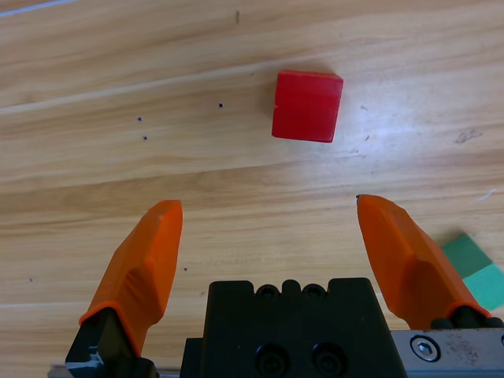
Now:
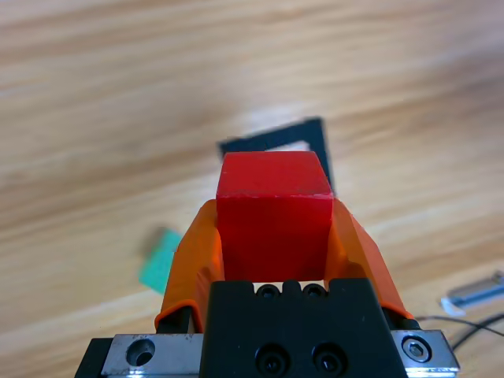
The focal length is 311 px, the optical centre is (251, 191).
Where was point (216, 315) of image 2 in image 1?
on the gripper
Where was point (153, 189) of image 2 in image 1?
[469, 187]
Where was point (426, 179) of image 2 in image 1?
out of view
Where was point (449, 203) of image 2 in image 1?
out of view
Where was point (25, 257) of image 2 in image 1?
[297, 232]
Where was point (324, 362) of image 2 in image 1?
on the gripper
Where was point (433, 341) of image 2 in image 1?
on the gripper
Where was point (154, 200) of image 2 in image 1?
[464, 199]
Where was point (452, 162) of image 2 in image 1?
out of view
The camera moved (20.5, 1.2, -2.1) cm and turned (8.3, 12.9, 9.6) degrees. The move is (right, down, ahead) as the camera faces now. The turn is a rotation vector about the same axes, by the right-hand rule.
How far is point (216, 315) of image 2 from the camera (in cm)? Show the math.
In image 1: it moves with the camera, so can't triangulate
Estimated depth: about 7.0 cm
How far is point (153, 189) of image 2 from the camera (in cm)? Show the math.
In image 1: (469, 187)
Lens distortion: small
With the camera's turn undone = (469, 187) rotated by (-8.3, -12.9, -9.6) degrees = (378, 203)
Shift in x = 378 - 153 = 225 px
Pixels from centre = 378 - 251 = 127 px
Depth = (focal length * move right - pixels from centre * move ahead) / shift = (311 * 20.5 - 127 * (-2.1)) / 225 = (6375.5 - (-266.7)) / 225 = 6642.2 / 225 = 29.5 cm
